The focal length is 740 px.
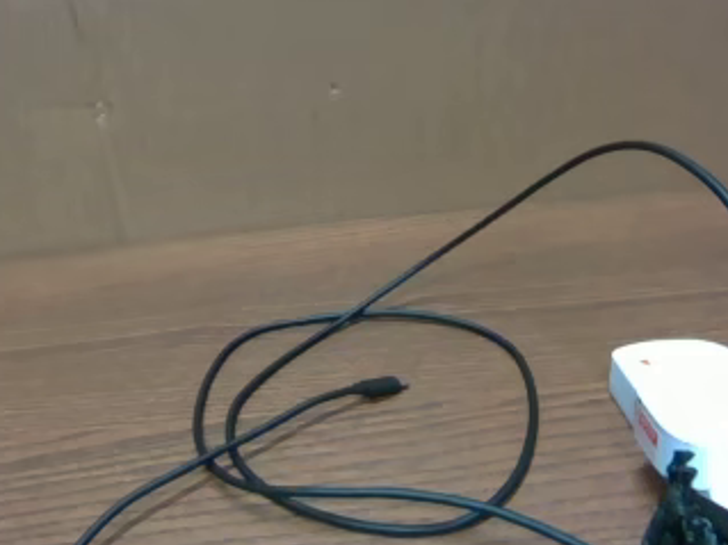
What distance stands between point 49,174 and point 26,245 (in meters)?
0.072

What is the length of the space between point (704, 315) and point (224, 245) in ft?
1.157

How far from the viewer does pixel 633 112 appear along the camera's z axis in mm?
610

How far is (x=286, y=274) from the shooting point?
55.4 cm

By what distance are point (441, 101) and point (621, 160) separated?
160 mm

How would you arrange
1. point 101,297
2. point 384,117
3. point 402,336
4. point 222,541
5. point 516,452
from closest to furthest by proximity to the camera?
point 222,541 < point 516,452 < point 402,336 < point 101,297 < point 384,117

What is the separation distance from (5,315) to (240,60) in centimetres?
26.6

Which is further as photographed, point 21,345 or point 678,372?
point 21,345

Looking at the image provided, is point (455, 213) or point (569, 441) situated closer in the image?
point (569, 441)

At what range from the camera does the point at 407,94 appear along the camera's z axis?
1.937 ft

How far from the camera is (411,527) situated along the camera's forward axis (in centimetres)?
32.9

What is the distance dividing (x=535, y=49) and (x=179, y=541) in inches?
17.41

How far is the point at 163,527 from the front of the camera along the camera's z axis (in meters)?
0.338

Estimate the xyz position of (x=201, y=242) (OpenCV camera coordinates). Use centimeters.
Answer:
(-13.8, -2.5, 61.7)

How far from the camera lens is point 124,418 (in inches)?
16.30

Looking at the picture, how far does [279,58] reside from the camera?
57.1 centimetres

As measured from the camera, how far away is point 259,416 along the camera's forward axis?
408 millimetres

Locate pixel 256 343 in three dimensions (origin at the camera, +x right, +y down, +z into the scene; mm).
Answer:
(-70, 45, 472)

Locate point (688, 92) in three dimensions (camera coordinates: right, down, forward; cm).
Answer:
(25.3, -14.2, 60.6)

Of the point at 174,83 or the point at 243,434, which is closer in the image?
the point at 243,434

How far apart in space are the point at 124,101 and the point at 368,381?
320mm

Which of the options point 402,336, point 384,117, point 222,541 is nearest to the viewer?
point 222,541

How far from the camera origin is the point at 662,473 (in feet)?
1.045
